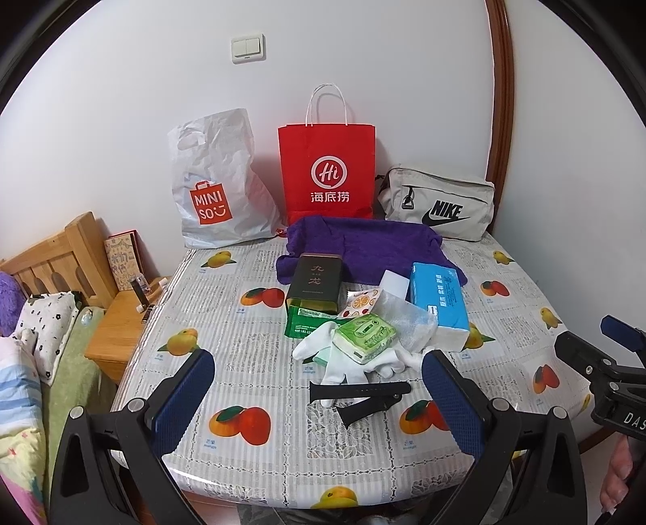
The towel at pixel <363, 246> and the tin at pixel <317, 282>: which is further from the camera? -> the towel
How far would I have to move to get from the plastic bag at pixel <213, 181> to the gloves at pixel <343, 363> in a straight line? -> ~432 mm
i need the depth for the pouch at pixel <439, 204> -> ~577 mm
